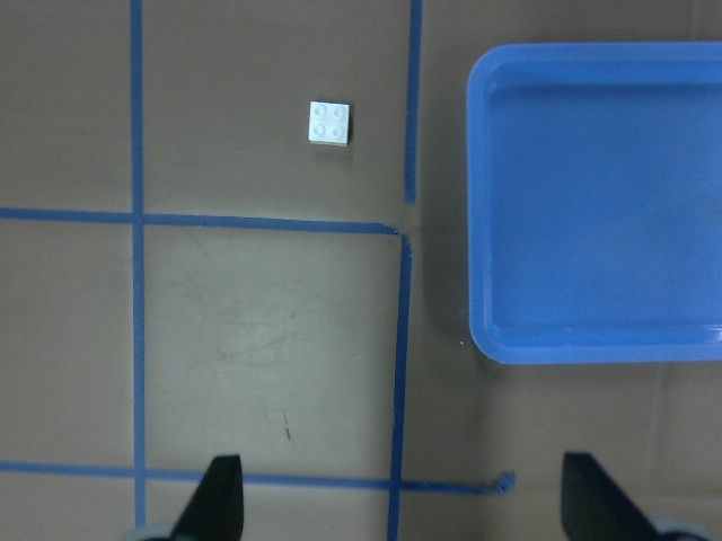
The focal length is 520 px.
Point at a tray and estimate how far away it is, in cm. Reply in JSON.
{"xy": [595, 138], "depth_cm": 45.5}
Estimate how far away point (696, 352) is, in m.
0.447
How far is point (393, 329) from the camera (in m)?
0.477
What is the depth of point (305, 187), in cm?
46.3
